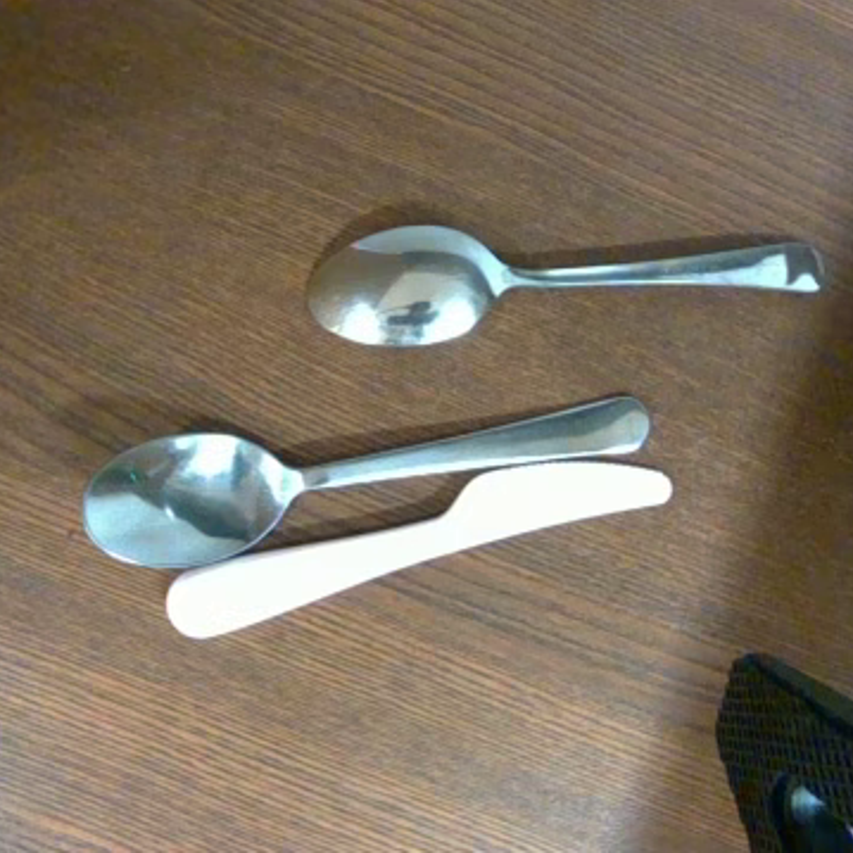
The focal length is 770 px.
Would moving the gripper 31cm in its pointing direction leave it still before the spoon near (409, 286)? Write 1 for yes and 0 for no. 0
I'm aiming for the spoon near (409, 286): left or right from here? Right
